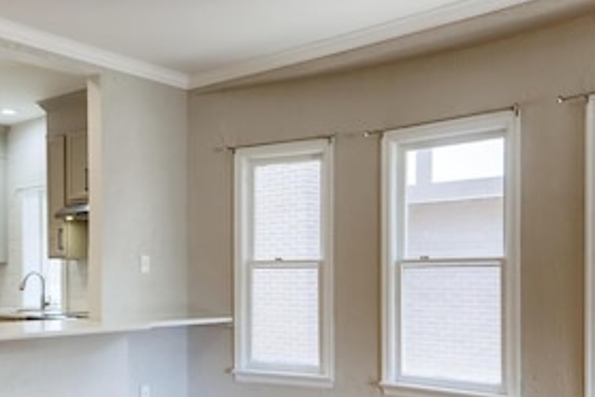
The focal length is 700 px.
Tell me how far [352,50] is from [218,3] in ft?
3.16

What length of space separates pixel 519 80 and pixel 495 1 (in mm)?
447

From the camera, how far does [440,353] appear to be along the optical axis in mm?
4148

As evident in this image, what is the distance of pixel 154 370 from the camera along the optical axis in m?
4.67

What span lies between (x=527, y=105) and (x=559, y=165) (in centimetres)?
37

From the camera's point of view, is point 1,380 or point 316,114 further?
point 316,114

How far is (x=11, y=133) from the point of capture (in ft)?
21.2

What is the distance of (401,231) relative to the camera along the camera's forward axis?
4336 millimetres

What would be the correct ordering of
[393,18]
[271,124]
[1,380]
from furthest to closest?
[271,124] > [393,18] > [1,380]

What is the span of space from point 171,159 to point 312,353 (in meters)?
1.66

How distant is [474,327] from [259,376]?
146 cm

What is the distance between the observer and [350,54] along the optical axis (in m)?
4.33

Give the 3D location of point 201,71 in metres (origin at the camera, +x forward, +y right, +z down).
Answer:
(4.90, -0.68, -0.87)

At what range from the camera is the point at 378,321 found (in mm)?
4313

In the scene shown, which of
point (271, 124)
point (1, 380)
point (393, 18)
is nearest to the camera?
point (1, 380)

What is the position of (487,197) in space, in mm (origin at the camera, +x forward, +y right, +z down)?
(4096, 1032, 9)

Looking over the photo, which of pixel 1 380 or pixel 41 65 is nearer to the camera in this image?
pixel 1 380

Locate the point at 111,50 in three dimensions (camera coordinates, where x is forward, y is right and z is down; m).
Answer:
(4.36, -1.17, -0.92)

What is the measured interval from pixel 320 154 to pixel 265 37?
0.84 m

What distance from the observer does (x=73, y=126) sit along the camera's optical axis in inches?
211

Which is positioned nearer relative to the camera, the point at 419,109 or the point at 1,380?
the point at 1,380

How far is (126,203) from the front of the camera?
453cm

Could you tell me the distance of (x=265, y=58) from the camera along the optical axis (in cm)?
462
